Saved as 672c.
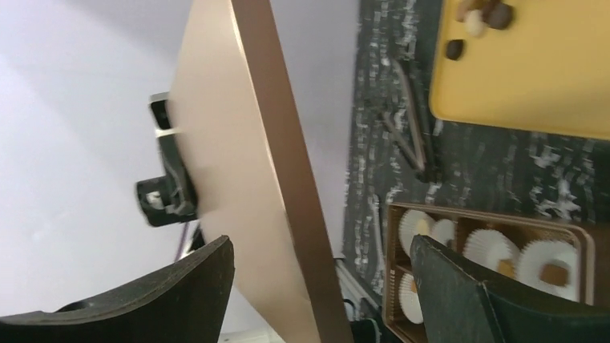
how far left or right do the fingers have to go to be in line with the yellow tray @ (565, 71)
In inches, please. About 9.0 inches right, I think.
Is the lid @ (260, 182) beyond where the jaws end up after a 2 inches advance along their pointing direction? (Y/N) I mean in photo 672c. N
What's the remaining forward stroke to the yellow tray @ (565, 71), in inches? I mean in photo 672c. Approximately 8.4 inches.
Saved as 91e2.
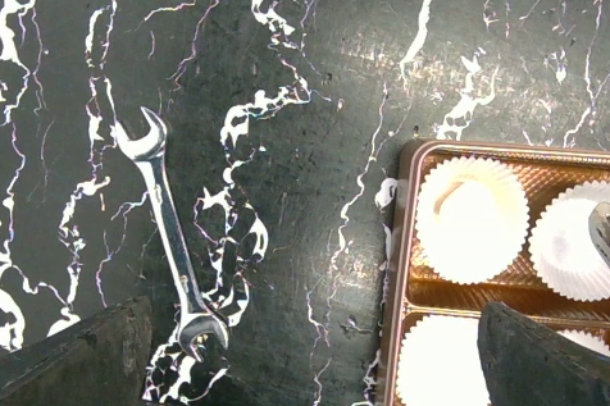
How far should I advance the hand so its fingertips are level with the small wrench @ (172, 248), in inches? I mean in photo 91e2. That'd be 6.2 inches.
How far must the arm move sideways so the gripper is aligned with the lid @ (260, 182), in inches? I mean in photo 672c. Estimate: 1.1 inches left.
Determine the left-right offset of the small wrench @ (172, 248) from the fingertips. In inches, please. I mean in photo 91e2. 3.8 inches left, more or less.
